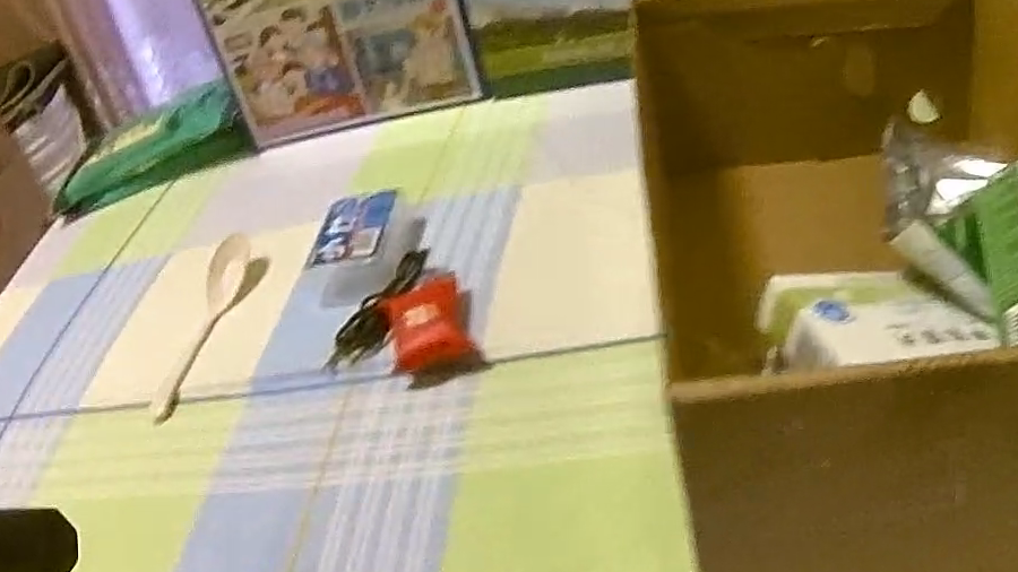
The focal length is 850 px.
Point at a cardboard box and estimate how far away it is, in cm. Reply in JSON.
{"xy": [977, 476], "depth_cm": 24.1}
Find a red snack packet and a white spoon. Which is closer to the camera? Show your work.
Red snack packet: at (431, 338), depth ≈ 44.1 cm
White spoon: at (230, 267), depth ≈ 55.0 cm
Depths: 44.1 < 55.0
Closer: red snack packet
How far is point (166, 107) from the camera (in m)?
0.709
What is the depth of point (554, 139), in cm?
60.9
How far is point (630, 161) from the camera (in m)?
0.565
